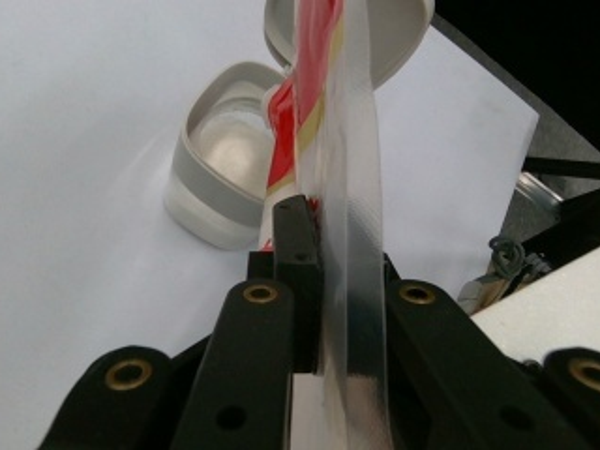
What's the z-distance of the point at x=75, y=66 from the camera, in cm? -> 28 centimeters
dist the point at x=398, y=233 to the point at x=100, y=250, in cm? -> 23 centimeters
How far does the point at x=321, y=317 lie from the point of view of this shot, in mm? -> 86 millimeters
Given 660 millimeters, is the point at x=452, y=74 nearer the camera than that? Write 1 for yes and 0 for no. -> 1
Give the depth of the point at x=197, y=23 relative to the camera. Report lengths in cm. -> 33 centimeters
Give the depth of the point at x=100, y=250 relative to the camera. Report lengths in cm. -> 26 centimeters
